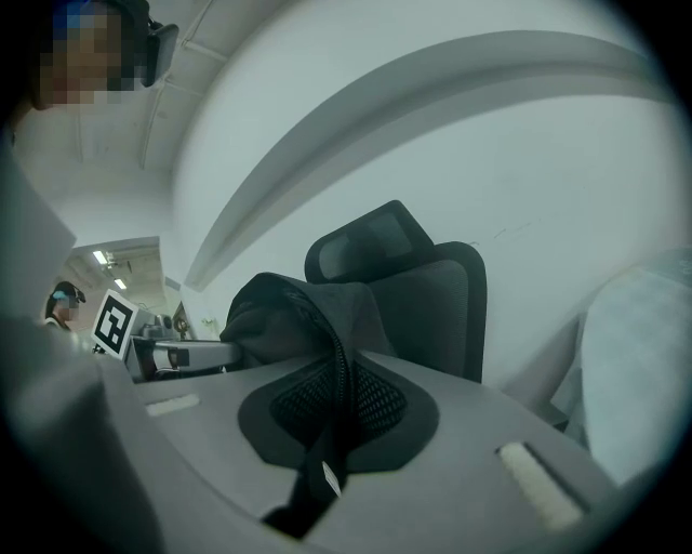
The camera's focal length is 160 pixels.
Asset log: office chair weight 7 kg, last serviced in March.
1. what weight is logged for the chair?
7 kg
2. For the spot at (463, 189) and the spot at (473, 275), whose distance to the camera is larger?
the spot at (463, 189)
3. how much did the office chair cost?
I can't tell the chair's price from a photo.
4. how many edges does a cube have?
12 edges
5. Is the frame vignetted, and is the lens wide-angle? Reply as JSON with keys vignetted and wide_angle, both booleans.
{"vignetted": true, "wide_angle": true}
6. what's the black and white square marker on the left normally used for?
Visual tracking or localization by a camera
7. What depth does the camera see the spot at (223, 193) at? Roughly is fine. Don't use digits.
five hundred seventy-eight millimetres
